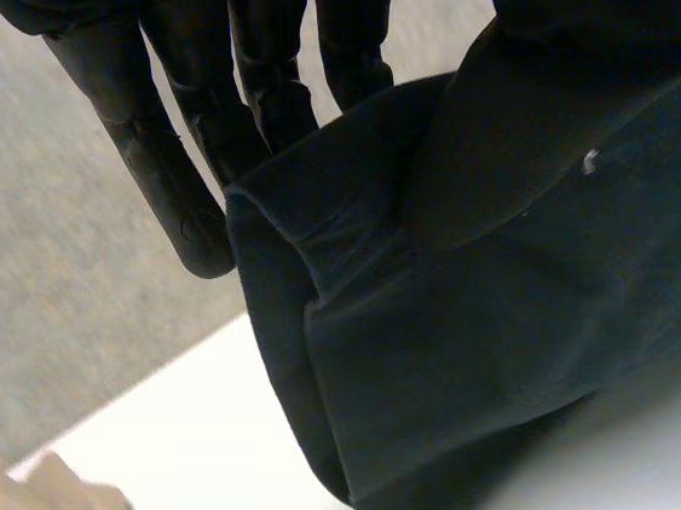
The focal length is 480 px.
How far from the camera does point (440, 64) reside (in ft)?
2.68

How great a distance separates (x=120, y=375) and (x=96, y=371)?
32mm

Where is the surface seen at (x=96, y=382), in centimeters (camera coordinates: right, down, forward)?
(-34.1, 17.8, 64.8)

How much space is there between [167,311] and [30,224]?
207 mm

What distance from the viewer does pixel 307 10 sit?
716 millimetres

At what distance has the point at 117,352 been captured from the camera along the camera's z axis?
0.66 metres

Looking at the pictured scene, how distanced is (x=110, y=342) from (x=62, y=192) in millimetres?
212

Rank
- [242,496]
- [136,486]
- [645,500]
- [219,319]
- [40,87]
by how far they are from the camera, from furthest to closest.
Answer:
[219,319]
[40,87]
[136,486]
[242,496]
[645,500]

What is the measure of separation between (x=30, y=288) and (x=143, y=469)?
32.2 centimetres

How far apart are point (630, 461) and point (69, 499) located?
14.81 inches

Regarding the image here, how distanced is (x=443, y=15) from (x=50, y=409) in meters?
0.85

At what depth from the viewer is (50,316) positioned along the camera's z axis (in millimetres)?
619

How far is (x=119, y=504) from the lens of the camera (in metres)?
0.35

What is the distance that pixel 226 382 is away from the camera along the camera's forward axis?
1.701 feet

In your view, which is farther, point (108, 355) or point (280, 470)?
point (108, 355)

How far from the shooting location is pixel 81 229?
24.60 inches

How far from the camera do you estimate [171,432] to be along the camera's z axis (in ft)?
1.56

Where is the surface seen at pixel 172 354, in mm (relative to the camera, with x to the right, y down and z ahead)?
(-246, 146, 685)

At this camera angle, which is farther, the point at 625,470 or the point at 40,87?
the point at 40,87

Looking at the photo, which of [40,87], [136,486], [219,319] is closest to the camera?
[136,486]

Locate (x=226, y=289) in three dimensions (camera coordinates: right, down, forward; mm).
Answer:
(-171, 52, 710)

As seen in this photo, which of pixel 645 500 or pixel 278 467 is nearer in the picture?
pixel 645 500

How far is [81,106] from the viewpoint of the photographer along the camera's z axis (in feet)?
2.00
